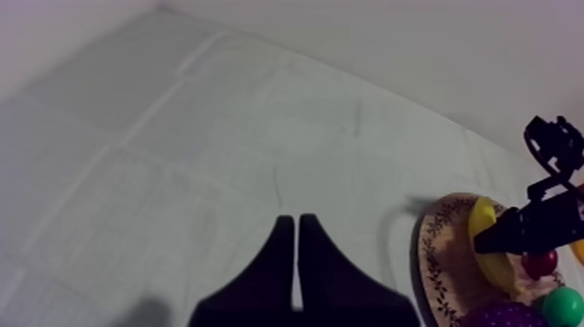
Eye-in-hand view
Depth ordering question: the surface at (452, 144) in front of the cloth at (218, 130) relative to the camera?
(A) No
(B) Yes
(A) No
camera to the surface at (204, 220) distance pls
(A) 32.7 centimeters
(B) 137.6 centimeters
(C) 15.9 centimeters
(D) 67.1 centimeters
(A) 32.7 centimeters
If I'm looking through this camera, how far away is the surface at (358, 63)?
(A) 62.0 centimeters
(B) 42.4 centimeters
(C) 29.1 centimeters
(A) 62.0 centimeters
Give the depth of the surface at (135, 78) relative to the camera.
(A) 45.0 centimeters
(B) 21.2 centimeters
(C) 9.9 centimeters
(A) 45.0 centimeters
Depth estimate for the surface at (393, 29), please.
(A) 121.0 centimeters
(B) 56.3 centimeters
(B) 56.3 centimeters
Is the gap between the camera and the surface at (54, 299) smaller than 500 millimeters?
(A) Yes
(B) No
(A) Yes
